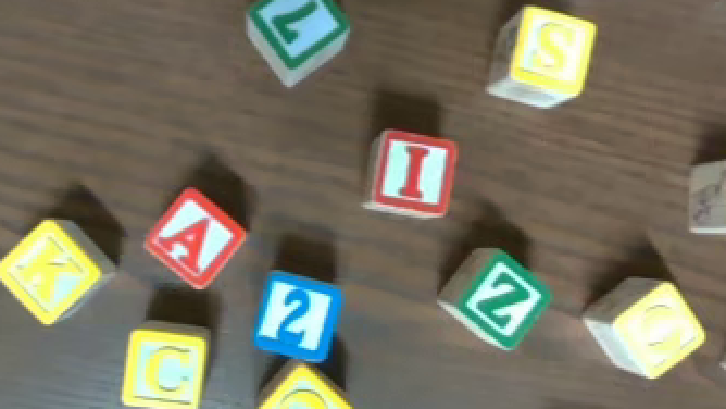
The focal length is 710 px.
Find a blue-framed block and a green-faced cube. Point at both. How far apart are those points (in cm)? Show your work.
Blue-framed block: at (294, 331), depth ≈ 27.6 cm
Green-faced cube: at (294, 20), depth ≈ 27.2 cm
Gap across the image ≈ 12.0 cm
Depth gap = 27.6 − 27.2 = 0.4 cm
Distance = √(gap across the image² + depth gap²) = √(12.0² + 0.4²) = 12.0 cm
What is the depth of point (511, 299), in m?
0.281
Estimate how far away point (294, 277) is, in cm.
27.6
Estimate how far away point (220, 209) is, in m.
0.274
